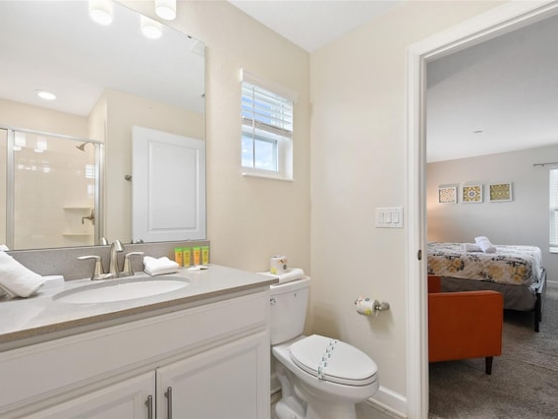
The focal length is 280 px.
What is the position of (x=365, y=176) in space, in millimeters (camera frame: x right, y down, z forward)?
(567, -215, 1823)

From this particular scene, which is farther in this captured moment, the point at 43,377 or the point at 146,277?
the point at 146,277

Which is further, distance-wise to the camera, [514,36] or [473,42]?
[514,36]

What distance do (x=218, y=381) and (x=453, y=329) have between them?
1756 millimetres

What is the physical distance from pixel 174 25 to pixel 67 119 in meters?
0.75

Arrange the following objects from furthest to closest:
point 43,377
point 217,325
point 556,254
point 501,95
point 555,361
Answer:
point 556,254 → point 501,95 → point 555,361 → point 217,325 → point 43,377

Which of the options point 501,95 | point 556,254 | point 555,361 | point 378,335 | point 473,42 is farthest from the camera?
point 556,254

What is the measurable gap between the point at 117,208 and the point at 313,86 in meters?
1.64

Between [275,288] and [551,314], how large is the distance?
3886 millimetres

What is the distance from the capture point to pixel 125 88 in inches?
53.7

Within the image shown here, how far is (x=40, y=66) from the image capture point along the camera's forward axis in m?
1.13

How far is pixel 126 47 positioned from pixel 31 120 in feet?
1.81

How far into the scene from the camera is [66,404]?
2.26 feet

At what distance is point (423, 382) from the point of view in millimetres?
1556

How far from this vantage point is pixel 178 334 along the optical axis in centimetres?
88

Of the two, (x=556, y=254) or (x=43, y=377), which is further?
(x=556, y=254)

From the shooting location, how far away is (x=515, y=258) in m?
3.20

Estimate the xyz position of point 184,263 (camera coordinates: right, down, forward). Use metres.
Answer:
(-0.49, 0.28, 1.45)

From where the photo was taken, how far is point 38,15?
3.68 ft

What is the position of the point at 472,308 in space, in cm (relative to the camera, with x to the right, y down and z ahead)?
(138, 70, 199)

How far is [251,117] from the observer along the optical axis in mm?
1827

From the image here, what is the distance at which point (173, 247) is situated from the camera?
4.81 feet

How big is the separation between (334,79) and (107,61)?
143 centimetres
